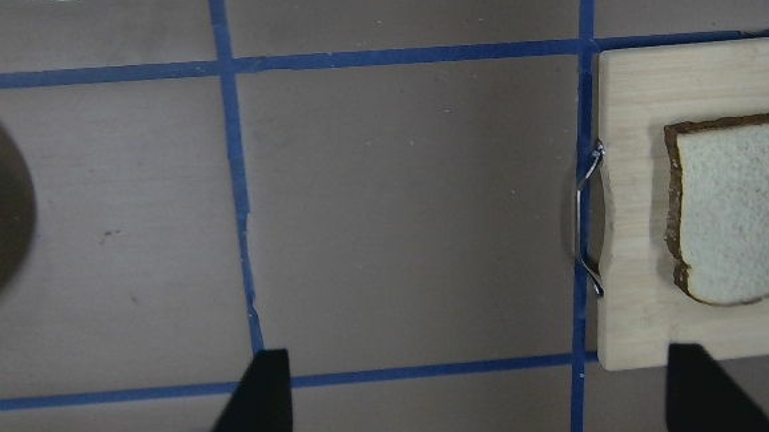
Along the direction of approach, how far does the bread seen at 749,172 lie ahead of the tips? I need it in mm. 255mm
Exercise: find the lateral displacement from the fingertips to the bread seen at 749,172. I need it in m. right by 0.201m
